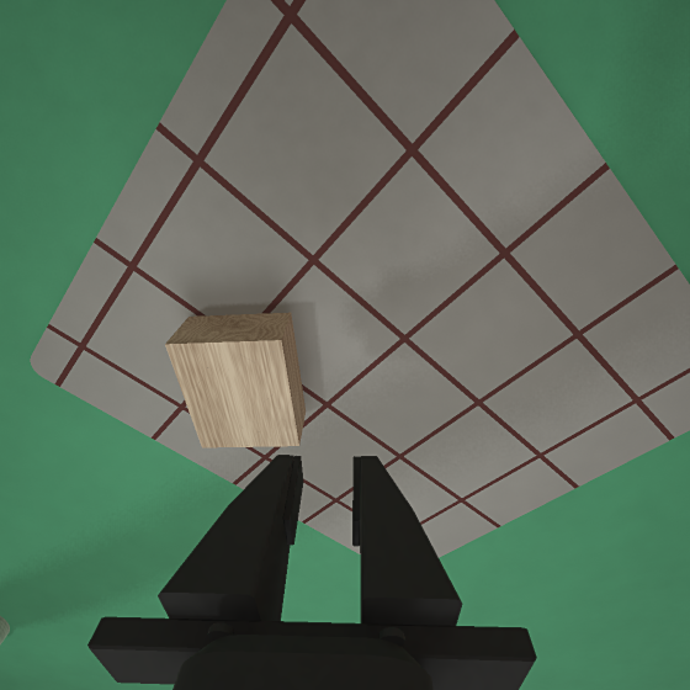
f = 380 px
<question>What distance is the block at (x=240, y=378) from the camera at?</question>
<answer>0.163 meters</answer>
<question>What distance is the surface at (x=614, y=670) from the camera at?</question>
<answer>0.363 meters</answer>
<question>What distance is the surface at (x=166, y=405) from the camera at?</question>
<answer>0.206 meters</answer>
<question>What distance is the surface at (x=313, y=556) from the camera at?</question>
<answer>0.278 meters</answer>
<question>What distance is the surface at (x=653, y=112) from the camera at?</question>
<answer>0.130 meters</answer>
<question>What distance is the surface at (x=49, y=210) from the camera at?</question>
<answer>0.154 meters</answer>
